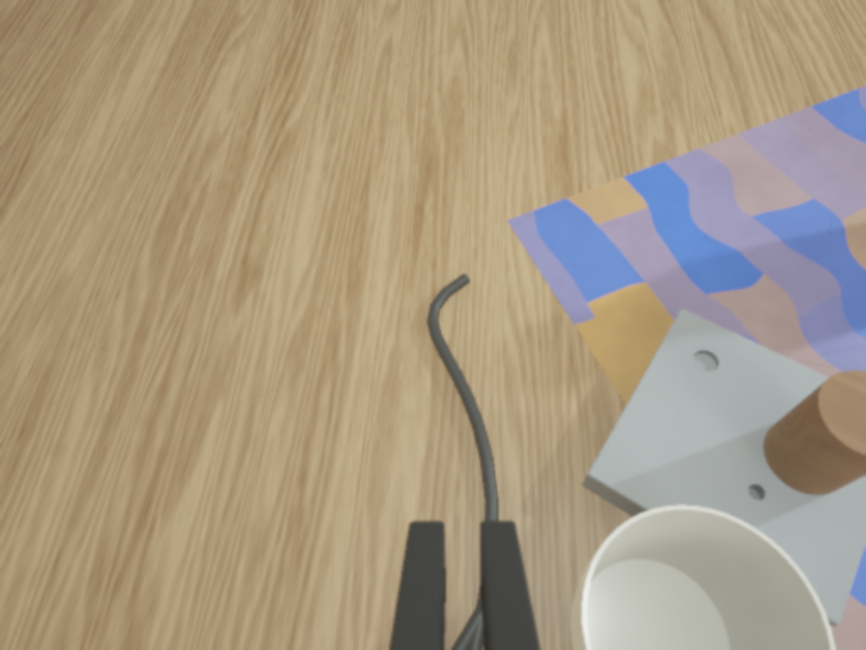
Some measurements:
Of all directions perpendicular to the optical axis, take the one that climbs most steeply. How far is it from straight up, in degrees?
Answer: 59
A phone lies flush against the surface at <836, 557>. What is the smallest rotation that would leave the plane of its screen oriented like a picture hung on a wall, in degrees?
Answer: 90
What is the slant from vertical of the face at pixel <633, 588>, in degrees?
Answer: 90
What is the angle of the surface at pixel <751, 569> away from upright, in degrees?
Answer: 3
